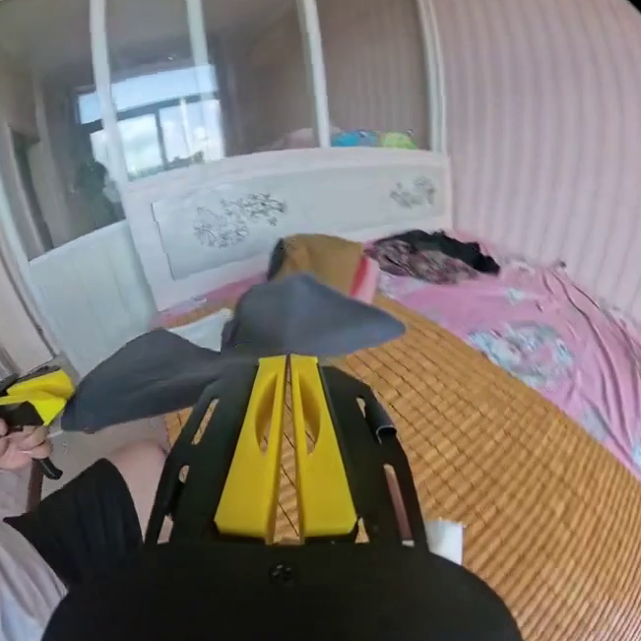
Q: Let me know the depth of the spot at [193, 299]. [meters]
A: 1.029 m, roughly.
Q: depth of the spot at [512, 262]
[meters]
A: 1.218 m or so.
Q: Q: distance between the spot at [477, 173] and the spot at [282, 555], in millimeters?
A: Looks like 1845 mm.
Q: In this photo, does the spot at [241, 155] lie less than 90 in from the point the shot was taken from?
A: Yes
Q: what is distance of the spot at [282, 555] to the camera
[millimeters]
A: Looks like 41 mm.
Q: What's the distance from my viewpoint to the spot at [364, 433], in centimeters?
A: Its depth is about 7.8 cm.
